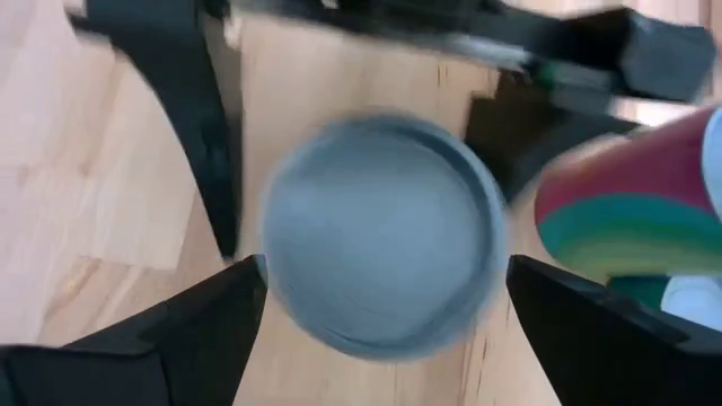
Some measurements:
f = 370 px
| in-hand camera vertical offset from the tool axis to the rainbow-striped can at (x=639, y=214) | 0.005 m up. |
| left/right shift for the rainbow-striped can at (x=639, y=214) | 0.094 m to the right. |
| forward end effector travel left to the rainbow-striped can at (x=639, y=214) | 0.030 m. |
